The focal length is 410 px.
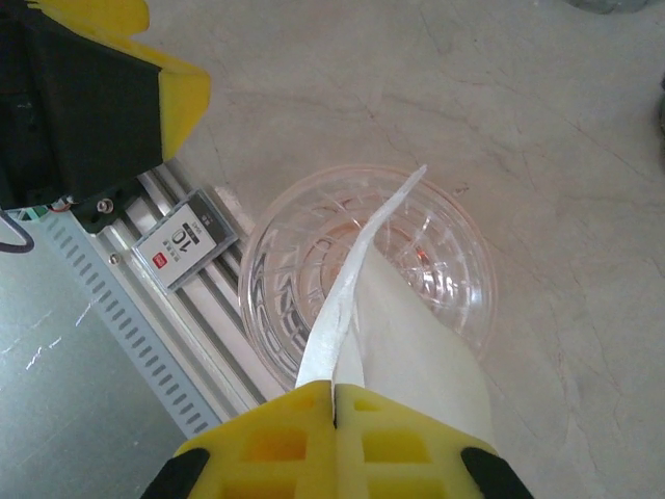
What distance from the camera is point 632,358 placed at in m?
0.29

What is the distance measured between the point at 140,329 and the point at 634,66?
0.45 m

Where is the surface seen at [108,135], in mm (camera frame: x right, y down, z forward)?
(-75, -39, 139)

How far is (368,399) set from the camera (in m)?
0.08

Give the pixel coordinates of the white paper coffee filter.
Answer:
[410, 327]

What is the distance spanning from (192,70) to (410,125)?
0.645ft

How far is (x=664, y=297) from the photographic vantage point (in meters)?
0.29

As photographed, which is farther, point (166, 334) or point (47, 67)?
point (166, 334)

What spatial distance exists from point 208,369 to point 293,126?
0.23 meters

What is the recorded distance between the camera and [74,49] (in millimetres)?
118

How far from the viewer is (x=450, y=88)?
30.5 centimetres

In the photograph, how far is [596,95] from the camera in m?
0.28

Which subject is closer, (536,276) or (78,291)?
(536,276)

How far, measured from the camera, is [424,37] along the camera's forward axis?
0.30 meters

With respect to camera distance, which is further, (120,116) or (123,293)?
(123,293)

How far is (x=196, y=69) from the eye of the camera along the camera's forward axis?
0.531ft

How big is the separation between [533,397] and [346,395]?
291mm

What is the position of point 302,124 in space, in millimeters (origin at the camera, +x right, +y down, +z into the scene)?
(-20, -103, 332)
